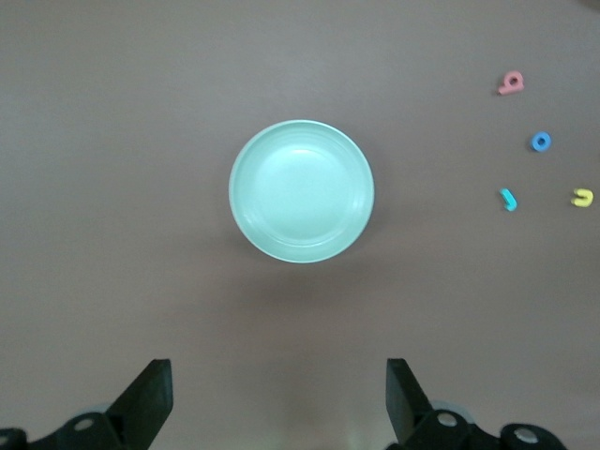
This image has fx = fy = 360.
[request] Should you shift left or right to be lined up with the green plate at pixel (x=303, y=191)?
[reply] right
[request] If the hand keeps moving straight where it points, how far until the fingertips are level with the green plate? A rough figure will do.
[reply] 363 millimeters
[request] For alignment with the green plate, how much vertical motion in the tool frame does the gripper need? A rough figure will do.
[reply] up by 84 millimeters
